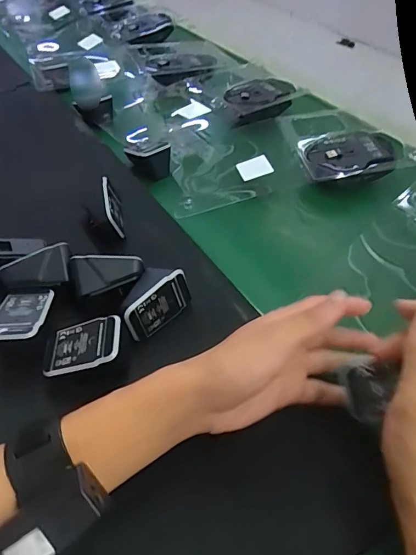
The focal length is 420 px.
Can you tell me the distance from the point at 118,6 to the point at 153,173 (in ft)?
1.814

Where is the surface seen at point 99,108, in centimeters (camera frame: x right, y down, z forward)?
(-16.7, -26.0, 64.5)

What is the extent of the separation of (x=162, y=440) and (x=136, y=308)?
0.119 meters

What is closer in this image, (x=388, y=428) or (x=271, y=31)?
(x=388, y=428)

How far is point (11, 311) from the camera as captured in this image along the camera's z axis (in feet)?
1.208

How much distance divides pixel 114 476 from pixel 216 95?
1.954 ft

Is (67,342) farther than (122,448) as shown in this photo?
Yes

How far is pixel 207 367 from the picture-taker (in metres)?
0.277

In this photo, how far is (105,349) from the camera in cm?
33.0

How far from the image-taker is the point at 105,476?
0.885 feet

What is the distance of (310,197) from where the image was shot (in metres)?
0.519

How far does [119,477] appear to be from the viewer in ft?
0.911

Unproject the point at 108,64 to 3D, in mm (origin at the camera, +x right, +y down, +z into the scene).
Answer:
(-166, -357, 702)

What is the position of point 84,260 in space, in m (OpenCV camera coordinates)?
(-0.117, -0.016, 0.395)

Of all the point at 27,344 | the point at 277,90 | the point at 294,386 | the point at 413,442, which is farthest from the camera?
the point at 277,90

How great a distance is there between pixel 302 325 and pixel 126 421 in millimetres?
133

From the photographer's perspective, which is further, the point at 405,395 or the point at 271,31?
the point at 271,31

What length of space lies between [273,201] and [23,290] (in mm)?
295

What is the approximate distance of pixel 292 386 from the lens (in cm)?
32.8

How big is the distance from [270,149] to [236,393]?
41.7 cm

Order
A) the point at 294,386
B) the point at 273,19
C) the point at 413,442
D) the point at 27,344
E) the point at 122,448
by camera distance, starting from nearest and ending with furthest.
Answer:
1. the point at 413,442
2. the point at 122,448
3. the point at 294,386
4. the point at 27,344
5. the point at 273,19

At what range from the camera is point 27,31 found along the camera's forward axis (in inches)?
36.22

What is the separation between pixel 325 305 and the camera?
29.5cm
